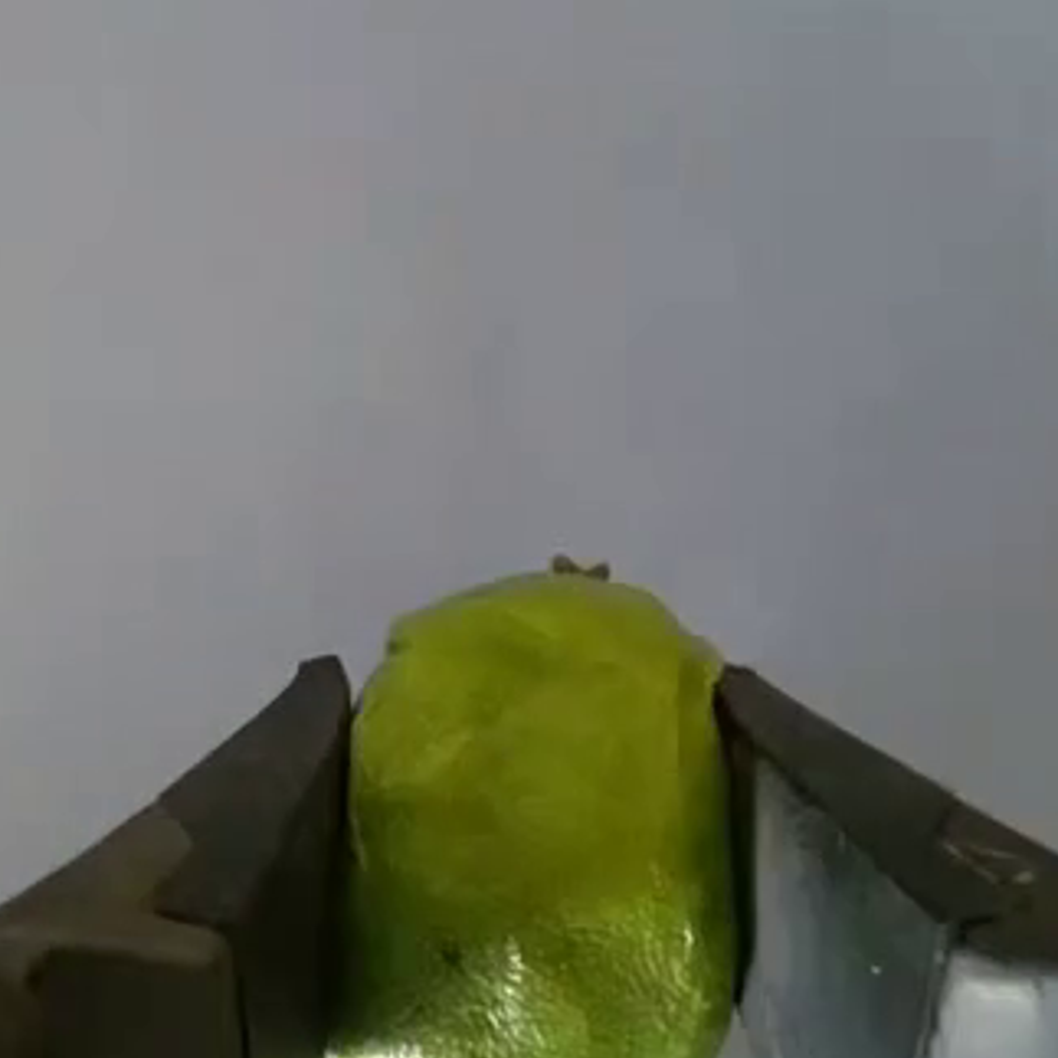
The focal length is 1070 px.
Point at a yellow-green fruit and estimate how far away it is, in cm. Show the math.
Position in the image: (535, 895)
Opposite edges: (352, 840), (725, 840)
Size in the image = 725 - 352 = 373 px
Physical size ≈ 3.2 cm
Distance = focal length × physical size / size in the image = 1070 × 3.2 / 373 = 9.2 cm
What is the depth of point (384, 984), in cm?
8.8
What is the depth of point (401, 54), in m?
0.16
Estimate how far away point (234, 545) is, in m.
0.15
